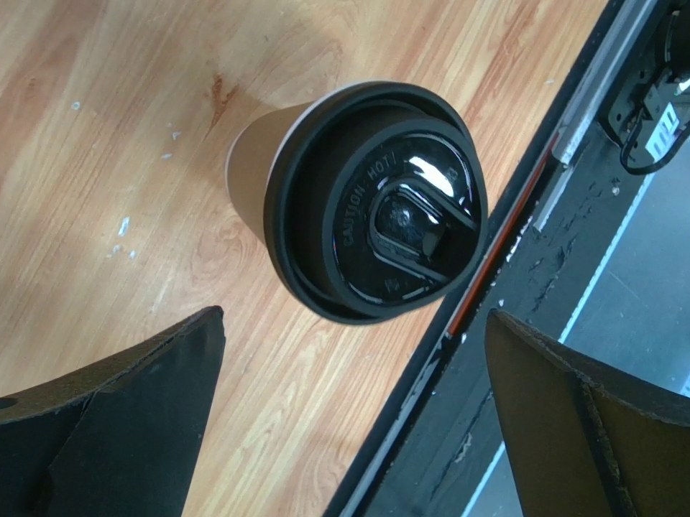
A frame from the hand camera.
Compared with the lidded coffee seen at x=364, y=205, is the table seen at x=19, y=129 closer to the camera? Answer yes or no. No
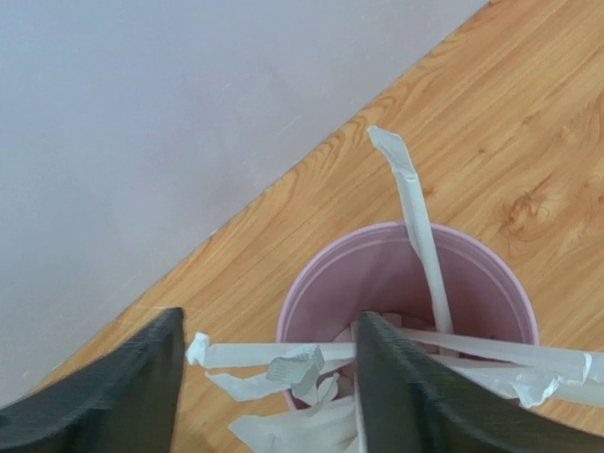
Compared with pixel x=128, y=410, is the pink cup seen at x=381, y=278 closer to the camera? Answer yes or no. No
